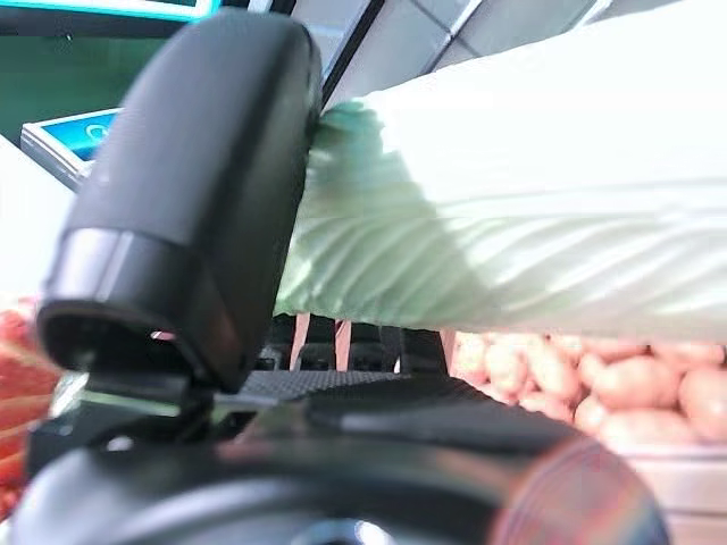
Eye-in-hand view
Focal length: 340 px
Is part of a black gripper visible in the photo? Yes, it is.
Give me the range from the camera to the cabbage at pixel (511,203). The depth of the cabbage at pixel (511,203) is 8 centimetres.
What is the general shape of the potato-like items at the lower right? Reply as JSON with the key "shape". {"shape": "oval"}
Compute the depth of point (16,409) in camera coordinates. As far as I can tell, point (16,409) is 35 centimetres from the camera.
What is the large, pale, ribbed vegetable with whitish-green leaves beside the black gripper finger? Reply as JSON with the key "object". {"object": "napa cabbage"}
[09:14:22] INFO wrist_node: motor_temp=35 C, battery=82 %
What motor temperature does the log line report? The log line reports a motor temperature of 35 C.
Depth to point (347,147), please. Point (347,147) lies at roughly 9 centimetres from the camera.
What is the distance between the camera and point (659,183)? The distance between the camera and point (659,183) comes out to 7 centimetres.
